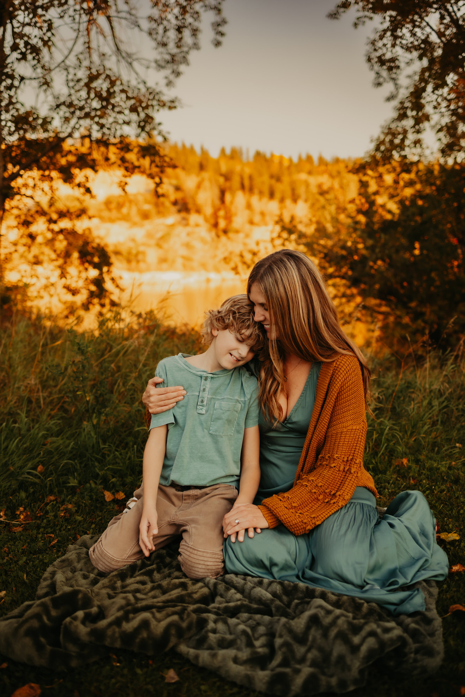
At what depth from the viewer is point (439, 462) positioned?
12.5 ft

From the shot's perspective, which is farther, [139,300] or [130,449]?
[139,300]

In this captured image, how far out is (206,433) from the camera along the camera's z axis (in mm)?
2510

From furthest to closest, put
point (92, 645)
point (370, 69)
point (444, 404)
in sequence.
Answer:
point (370, 69)
point (444, 404)
point (92, 645)

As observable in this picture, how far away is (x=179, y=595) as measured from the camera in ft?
6.91

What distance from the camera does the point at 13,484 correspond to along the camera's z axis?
3.23 meters

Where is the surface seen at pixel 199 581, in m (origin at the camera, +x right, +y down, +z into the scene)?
(-0.16, 1.11, 2.27)

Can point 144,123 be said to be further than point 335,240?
No

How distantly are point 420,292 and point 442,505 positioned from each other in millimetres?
5719

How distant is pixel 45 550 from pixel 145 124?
5.56 m

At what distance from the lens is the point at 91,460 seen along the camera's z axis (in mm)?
3568

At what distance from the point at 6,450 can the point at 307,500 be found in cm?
225

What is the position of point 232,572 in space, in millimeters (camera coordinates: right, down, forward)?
(0, 1085, 2312)

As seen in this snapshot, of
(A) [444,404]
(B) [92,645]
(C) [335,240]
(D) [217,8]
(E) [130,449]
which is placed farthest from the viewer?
(C) [335,240]

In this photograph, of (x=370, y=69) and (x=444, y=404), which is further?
(x=370, y=69)

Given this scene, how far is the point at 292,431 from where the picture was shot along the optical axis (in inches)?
103

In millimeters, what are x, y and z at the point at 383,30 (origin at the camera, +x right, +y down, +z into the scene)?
(2048, -4318, 6477)

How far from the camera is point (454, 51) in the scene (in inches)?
244

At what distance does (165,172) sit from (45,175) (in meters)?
1.68

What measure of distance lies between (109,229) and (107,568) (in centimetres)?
5549

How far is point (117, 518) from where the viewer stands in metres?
2.63

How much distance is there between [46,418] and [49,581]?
164 centimetres

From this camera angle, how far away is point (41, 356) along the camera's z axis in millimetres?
4418
